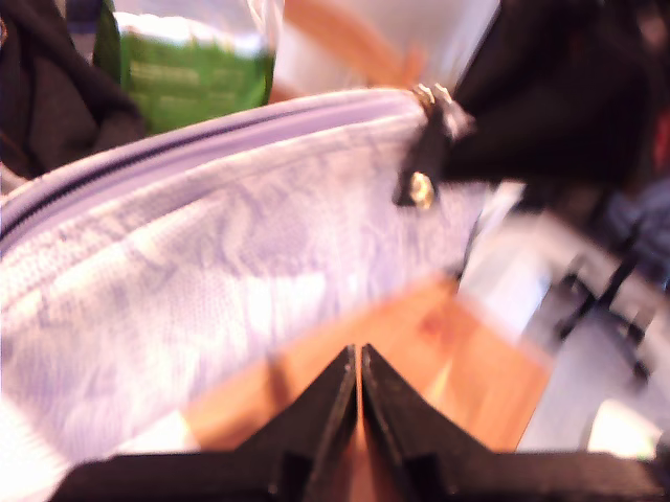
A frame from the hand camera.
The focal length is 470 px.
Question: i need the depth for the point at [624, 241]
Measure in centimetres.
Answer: The camera is 211 centimetres from the point at [624, 241].

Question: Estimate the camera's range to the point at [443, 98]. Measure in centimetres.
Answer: 17 centimetres.

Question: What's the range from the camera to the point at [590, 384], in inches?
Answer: Maybe 77 inches.

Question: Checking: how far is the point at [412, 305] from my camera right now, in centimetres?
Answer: Looks like 52 centimetres.

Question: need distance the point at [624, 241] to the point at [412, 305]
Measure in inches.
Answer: Around 78 inches.

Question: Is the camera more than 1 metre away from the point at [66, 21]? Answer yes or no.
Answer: no

